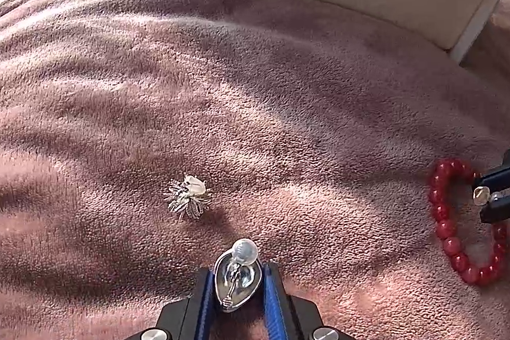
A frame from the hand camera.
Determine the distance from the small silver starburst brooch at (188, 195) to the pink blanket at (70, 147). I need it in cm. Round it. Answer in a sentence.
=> The distance separating the small silver starburst brooch at (188, 195) and the pink blanket at (70, 147) is roughly 7 cm.
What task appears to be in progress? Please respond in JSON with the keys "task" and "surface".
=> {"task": "handling jewellery with grippers", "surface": "soft pink fabric"}
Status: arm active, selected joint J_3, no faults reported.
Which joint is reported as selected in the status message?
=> J_3
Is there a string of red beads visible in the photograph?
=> Yes, a loop of red beads is visible on the right side.
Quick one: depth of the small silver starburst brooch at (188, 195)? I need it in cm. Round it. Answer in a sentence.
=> Judging by eye, the small silver starburst brooch at (188, 195) is 14 cm from the camera.
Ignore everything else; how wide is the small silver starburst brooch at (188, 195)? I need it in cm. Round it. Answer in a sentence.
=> From the image, the width of the small silver starburst brooch at (188, 195) is estimated at 2 cm.
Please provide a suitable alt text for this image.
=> Robotic grippers and several pieces of jewellery on a soft, sunlit pink fabric.
